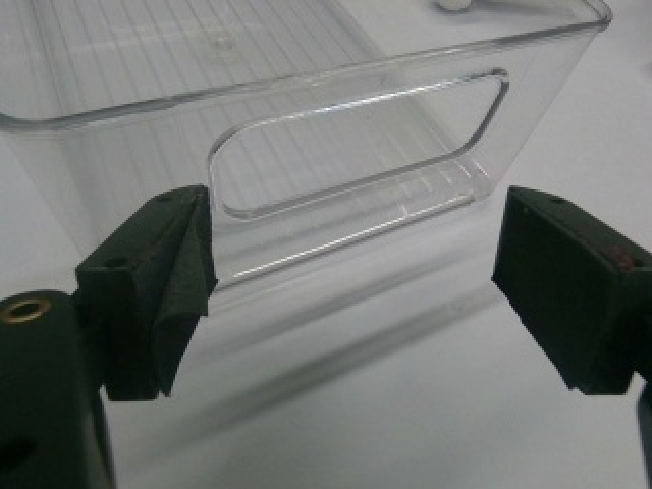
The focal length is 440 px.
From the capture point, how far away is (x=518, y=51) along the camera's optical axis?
11.8 centimetres

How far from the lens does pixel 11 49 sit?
20.2 cm

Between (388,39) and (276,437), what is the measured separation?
21.4cm

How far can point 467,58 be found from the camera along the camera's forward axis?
11.1 centimetres

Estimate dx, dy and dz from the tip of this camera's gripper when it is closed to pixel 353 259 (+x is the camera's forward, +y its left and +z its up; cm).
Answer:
(5.7, -0.3, -1.0)

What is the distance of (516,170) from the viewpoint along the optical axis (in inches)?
7.93

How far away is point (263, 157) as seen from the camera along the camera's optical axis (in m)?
0.18

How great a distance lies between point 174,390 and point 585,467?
128 millimetres

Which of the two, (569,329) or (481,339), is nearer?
(569,329)

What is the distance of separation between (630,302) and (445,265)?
0.09 m

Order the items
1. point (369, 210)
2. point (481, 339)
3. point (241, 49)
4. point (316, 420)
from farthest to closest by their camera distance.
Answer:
point (241, 49), point (369, 210), point (481, 339), point (316, 420)

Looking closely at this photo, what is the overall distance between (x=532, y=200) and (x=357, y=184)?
0.09m

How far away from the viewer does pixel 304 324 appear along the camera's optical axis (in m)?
0.15

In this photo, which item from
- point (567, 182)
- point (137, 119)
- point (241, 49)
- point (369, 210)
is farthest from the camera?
point (241, 49)

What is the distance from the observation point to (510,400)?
0.468ft

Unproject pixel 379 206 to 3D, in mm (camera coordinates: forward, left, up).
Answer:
(178, -22, 15)

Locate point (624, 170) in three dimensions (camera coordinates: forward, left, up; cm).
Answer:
(21.1, -14.5, 3.6)

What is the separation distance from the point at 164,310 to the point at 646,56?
333 millimetres

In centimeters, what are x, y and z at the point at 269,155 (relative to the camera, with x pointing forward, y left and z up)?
(18.5, 2.3, 3.7)

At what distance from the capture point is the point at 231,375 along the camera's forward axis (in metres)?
0.14

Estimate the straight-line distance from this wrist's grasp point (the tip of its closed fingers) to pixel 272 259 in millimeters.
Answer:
59

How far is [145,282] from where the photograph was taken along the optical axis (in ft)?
0.24

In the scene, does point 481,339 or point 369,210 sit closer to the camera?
point 481,339

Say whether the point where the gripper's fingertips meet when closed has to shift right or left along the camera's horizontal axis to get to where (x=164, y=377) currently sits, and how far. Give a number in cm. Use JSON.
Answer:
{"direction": "left", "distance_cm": 3.6}

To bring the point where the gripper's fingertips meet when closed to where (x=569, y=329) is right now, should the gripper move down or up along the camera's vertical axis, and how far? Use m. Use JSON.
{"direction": "down", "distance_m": 0.021}

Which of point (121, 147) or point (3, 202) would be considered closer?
point (121, 147)

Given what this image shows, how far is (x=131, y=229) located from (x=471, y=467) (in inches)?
4.56
